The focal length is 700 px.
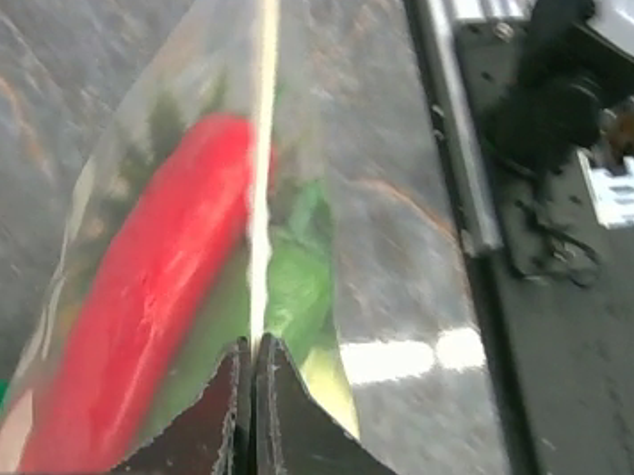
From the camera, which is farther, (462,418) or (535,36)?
(462,418)

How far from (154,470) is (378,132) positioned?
43.6cm

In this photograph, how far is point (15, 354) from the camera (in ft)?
1.31

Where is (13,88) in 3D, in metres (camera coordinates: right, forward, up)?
(-0.206, 0.461, 0.101)

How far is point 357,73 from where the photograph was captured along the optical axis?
51.3cm

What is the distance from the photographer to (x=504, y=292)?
47.0cm

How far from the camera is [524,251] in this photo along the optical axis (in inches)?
18.65

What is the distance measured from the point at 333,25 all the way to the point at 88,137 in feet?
0.65

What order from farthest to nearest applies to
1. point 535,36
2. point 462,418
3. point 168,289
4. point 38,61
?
1. point 38,61
2. point 462,418
3. point 535,36
4. point 168,289

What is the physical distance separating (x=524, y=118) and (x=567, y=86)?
0.217 ft

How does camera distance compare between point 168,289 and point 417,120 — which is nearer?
point 168,289

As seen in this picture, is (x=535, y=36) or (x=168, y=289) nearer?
(x=168, y=289)

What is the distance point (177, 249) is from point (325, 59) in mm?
365

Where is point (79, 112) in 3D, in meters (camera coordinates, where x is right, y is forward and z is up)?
(-0.161, 0.463, 0.084)

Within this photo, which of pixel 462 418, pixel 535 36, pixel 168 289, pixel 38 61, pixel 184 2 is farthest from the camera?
pixel 184 2

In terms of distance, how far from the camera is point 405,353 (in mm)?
446

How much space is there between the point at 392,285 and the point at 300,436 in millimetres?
373

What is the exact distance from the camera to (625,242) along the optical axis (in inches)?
19.66

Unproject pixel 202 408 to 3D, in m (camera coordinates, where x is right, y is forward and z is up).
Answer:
(-0.017, 0.101, -0.025)

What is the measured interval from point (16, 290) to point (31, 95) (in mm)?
138

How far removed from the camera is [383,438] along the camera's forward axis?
424 millimetres

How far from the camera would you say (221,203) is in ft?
0.57

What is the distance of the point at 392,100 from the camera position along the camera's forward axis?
0.51 m
